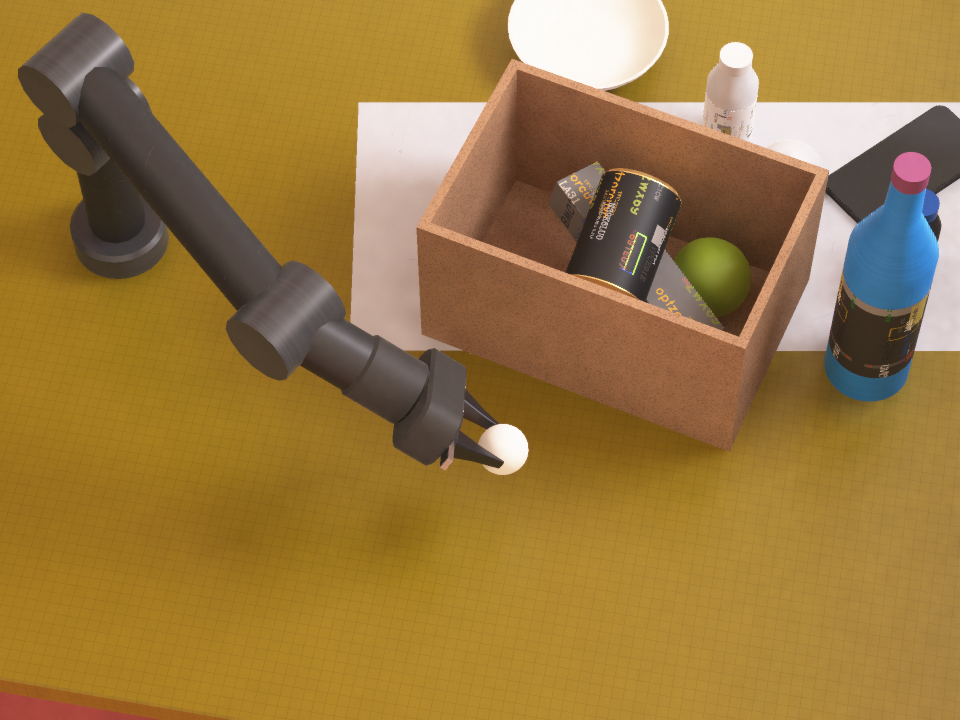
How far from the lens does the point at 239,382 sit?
2.292 m

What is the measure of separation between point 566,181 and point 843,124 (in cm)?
32.6

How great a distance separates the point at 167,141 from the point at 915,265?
24.75 inches

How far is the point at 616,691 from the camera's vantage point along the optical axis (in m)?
2.130

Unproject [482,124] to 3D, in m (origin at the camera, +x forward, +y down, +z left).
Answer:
(2.231, -0.206, -0.002)

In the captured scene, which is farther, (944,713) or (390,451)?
(390,451)

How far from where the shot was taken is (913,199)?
2.056m

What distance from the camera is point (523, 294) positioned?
7.175ft

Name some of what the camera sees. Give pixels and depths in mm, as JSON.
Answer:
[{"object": "bottle", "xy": [732, 93], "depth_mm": 2337}, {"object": "phone", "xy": [875, 163], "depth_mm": 2406}]

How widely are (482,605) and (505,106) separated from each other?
446mm

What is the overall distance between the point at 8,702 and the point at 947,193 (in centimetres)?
123.6

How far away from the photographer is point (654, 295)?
223.3 cm

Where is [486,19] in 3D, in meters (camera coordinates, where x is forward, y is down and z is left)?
(2.513, -0.335, -0.006)

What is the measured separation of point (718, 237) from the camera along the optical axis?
2.339m

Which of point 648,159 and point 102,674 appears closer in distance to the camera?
point 102,674

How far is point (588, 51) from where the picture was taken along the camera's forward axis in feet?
8.154

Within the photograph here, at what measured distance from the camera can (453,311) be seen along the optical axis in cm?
226.1
